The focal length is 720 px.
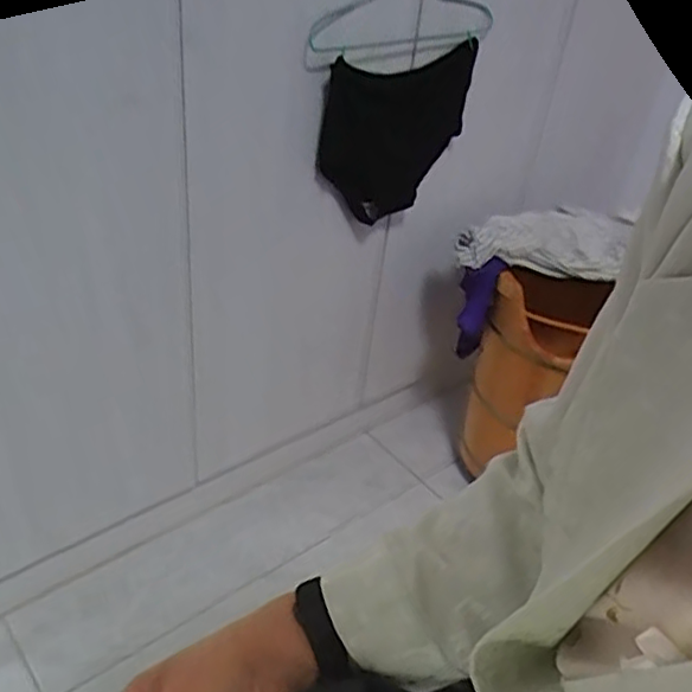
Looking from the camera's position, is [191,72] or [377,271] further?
[377,271]

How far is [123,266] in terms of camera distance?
0.884 m

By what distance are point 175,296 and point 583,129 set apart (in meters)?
0.829

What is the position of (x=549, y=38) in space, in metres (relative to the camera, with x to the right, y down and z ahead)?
(0.329, -0.498, 1.159)

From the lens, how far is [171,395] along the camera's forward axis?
1.247 metres

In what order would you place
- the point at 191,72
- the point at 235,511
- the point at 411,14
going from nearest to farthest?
the point at 191,72
the point at 411,14
the point at 235,511

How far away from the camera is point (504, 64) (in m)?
1.117

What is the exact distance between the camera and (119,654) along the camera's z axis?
122.5 centimetres

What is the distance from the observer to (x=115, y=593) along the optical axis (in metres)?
1.294

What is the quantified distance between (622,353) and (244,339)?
0.962 metres

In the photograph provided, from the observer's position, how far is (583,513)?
0.969 feet

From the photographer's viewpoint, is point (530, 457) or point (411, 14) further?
point (411, 14)

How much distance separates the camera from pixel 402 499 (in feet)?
5.012

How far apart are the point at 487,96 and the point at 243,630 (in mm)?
939

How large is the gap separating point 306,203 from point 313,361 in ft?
1.008

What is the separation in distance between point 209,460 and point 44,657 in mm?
434

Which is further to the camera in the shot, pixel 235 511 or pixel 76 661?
pixel 235 511

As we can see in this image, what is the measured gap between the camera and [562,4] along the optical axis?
1142 mm

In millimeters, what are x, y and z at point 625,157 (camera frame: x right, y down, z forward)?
(569, -386, 1459)

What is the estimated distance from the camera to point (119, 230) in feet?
2.619

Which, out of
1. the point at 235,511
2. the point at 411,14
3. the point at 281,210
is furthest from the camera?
the point at 235,511

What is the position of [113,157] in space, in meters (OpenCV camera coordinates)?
(-0.210, -0.170, 0.643)

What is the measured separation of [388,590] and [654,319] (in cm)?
23.7
